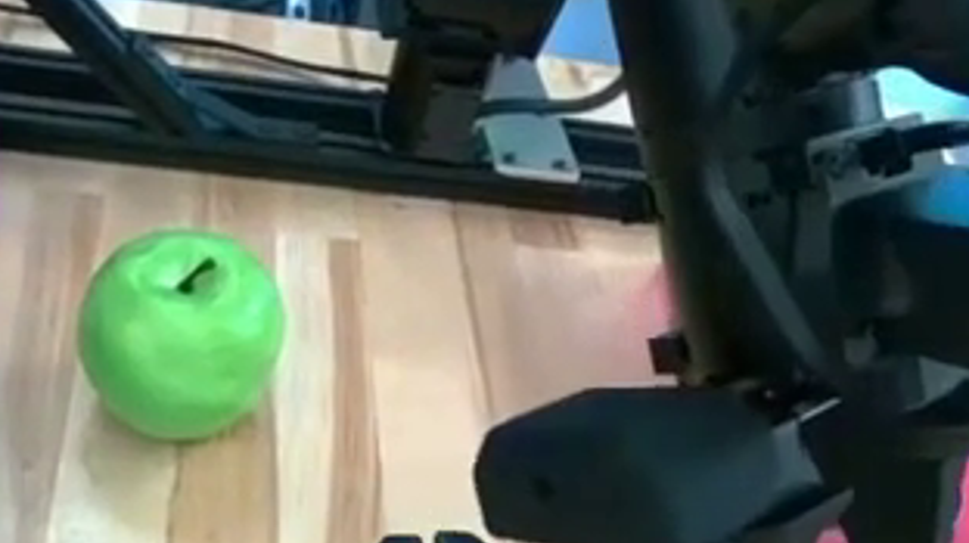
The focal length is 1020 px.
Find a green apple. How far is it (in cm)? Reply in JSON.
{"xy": [181, 305], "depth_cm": 37.5}
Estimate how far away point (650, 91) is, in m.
0.24
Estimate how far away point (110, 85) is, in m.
0.51
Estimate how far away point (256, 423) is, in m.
0.43
